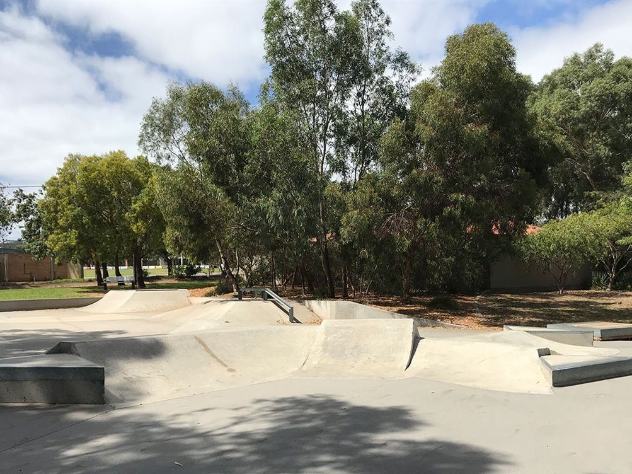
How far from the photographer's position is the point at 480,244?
1489 cm

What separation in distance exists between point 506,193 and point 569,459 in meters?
11.0

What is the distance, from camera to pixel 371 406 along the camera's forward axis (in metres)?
5.01

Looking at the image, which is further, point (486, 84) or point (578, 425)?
point (486, 84)

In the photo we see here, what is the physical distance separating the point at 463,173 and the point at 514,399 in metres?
8.65

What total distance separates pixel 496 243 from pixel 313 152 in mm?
6573

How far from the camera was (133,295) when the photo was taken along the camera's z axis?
616 inches

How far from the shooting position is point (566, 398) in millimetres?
5318

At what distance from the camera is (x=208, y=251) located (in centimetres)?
2201

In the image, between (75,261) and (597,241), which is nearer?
(597,241)

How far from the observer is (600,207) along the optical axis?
27.9 meters

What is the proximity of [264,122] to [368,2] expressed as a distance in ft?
17.1

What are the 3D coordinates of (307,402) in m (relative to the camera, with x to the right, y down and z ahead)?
(-0.09, 1.85, 5.21)

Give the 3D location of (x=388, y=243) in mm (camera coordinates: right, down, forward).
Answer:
(2172, 199, 13910)

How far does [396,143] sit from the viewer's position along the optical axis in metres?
13.2

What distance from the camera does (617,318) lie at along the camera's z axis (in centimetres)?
1546

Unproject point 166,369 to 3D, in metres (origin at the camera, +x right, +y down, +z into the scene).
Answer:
(-2.02, 1.80, 6.29)

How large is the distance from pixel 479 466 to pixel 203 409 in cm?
287

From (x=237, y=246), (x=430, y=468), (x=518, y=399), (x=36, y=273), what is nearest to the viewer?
(x=430, y=468)

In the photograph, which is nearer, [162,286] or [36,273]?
[162,286]

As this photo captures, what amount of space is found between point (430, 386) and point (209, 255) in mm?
17996

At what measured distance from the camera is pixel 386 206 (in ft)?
44.7

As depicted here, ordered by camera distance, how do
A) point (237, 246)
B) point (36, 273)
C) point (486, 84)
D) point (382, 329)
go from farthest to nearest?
1. point (36, 273)
2. point (237, 246)
3. point (486, 84)
4. point (382, 329)
